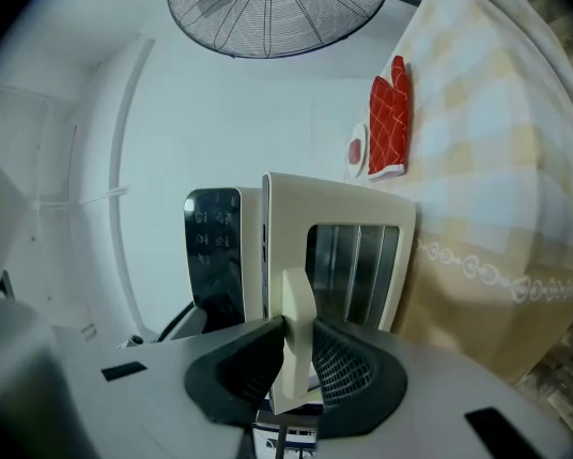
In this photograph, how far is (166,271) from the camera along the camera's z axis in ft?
2.462

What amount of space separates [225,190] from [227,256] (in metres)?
0.064

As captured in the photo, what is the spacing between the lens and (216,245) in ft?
0.521

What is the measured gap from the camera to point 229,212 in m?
0.151

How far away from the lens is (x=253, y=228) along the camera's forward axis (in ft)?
0.498

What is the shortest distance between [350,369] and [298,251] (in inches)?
2.86

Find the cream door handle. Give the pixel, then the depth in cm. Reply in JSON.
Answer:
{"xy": [297, 322], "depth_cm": 8.9}

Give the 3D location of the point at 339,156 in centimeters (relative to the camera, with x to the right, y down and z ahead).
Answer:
(19.1, -27.2, 55.1)

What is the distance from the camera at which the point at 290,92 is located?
0.539m

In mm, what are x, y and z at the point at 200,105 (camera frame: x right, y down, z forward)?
(-399, -567, 600)

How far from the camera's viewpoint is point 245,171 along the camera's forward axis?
24.35 inches

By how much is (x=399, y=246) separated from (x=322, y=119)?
1.933ft

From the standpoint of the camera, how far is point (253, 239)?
0.502ft

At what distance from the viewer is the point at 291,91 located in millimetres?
537

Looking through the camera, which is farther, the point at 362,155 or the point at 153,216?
the point at 153,216

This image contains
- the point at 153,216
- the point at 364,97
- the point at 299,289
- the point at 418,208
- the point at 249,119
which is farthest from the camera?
the point at 153,216

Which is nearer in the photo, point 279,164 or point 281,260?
point 281,260

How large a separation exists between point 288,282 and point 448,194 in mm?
161
